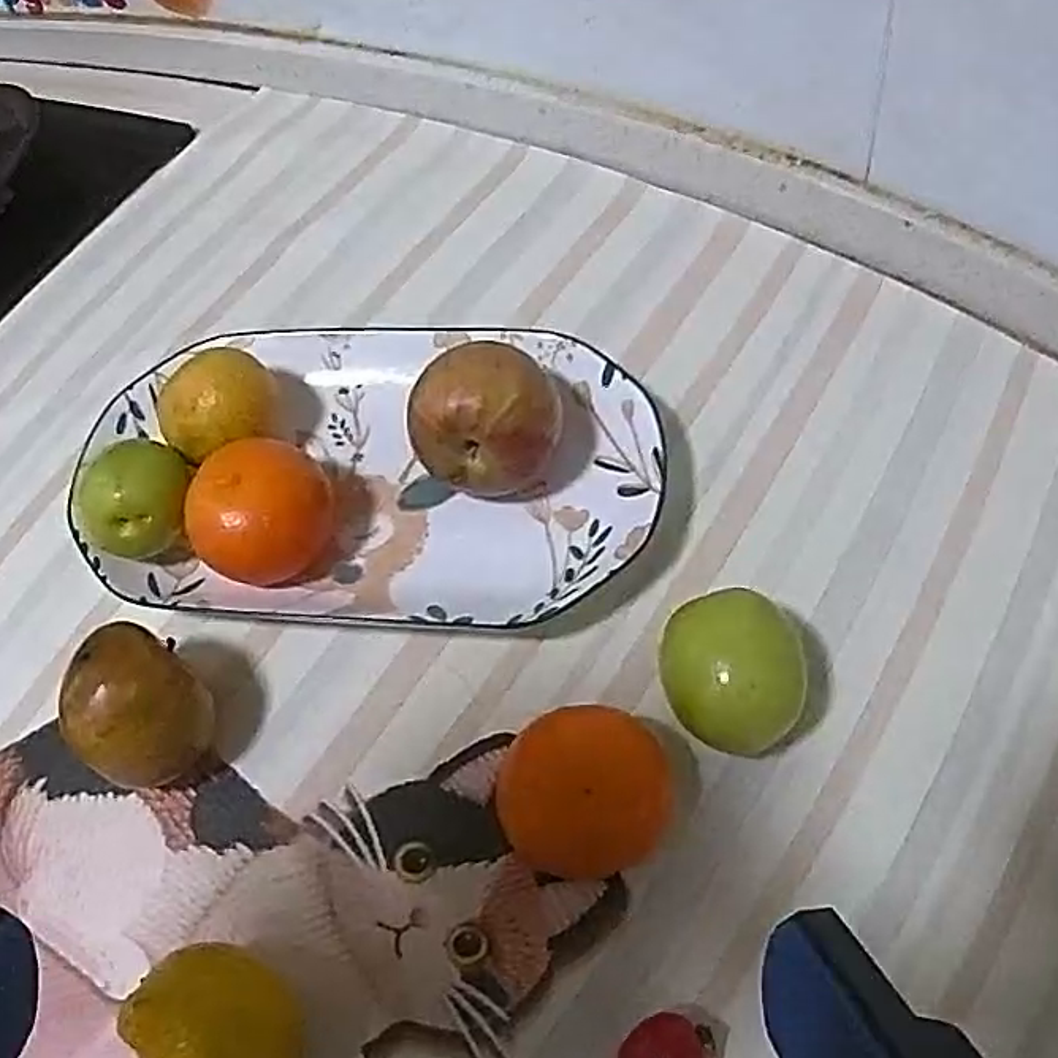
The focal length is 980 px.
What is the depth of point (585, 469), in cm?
42.9
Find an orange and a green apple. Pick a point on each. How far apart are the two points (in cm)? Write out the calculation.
Orange: at (262, 509), depth ≈ 39.8 cm
Green apple: at (135, 498), depth ≈ 41.3 cm
Gap across the image ≈ 5.9 cm
Depth gap = 41.3 - 39.8 = 1.5 cm
Distance = sqrt(gap across the image^2 + depth gap^2) = sqrt(5.9^2 + 1.5^2) = 6.1 cm
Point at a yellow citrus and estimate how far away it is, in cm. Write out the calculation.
Position in the image: (217, 403)
Edge pixels: (157, 425), (272, 378)
Size in the image = sqrt((272 - 157)^2 + (425 - 378)^2) = 124 px
True size ≈ 5.8 cm
Distance from the camera = focal length * true size / size in the image = 980 * 5.8 / 124 = 45.8 cm
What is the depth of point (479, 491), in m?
0.415
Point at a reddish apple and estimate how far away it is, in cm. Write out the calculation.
Position in the image: (487, 418)
Edge pixels: (484, 341), (484, 498)
Size in the image = 498 - 341 = 157 px
True size ≈ 6.6 cm
Distance from the camera = focal length * true size / size in the image = 980 * 6.6 / 157 = 41.2 cm
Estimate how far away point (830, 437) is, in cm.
42.2
